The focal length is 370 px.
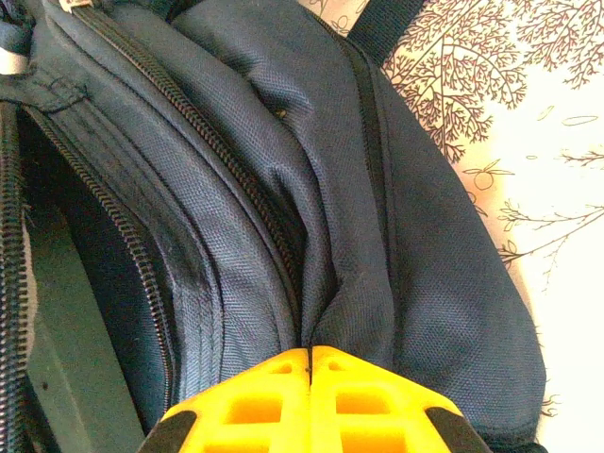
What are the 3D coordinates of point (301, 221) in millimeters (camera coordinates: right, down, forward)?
(-1, -1, 105)

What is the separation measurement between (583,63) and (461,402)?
112 mm

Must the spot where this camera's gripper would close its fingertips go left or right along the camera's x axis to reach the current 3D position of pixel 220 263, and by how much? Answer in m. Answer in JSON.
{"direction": "left", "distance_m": 0.025}

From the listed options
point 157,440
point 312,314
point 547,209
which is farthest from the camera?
point 547,209

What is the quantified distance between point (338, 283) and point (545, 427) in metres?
0.097

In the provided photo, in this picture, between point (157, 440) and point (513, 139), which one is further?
point (513, 139)

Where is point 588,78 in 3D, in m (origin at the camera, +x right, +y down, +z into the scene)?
(0.086, -0.045, 0.111)

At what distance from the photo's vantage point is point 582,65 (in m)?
0.111

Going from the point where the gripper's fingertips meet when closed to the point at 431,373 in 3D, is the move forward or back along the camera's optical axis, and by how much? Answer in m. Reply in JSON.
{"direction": "forward", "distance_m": 0.024}

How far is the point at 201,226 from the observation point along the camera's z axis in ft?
0.344

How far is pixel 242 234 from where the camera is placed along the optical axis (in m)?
0.099

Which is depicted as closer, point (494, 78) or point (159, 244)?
point (159, 244)

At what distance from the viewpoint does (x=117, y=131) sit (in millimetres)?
113

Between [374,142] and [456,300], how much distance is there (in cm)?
5.8

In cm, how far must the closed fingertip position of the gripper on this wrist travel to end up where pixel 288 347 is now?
0.9

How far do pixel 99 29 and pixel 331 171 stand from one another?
0.086m

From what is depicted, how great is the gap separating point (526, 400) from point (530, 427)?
0.011 metres

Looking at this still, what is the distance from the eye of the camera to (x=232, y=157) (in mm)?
103

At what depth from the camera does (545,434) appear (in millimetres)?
129

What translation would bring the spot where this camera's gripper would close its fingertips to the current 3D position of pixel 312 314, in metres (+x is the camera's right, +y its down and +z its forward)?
(0.001, -0.012, 0.006)

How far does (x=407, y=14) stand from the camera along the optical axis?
0.479 feet

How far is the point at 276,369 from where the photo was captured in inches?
3.13

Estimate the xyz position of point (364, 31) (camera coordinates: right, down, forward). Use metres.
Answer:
(0.025, -0.082, 0.154)

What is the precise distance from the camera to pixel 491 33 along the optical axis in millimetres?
127

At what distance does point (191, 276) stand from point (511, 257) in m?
0.110

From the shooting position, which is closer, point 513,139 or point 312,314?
point 312,314

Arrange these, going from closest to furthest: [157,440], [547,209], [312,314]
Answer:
[157,440] < [312,314] < [547,209]
